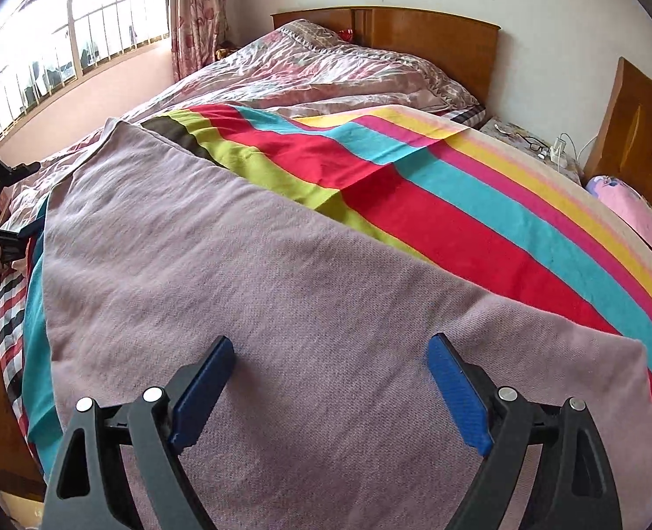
**how far behind the spot at (550,348), depth-wise, is the spot at (232,50)? I need it in mm. Format: JSON**
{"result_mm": 1224}

**Estimate depth: the spot at (521,196). I need it in mm. Format: JSON**
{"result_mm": 206}

**what depth is the spot at (335,282) at
I need it in mm. Format: JSON**
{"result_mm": 128}

**Tell me: the spot at (380,120) or the spot at (293,49), which is nearer the camera? Format: JSON**
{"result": "spot at (380,120)"}

**Estimate how far from the lens the spot at (177,323) is. I need it in mm. Format: JSON**
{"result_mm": 120}

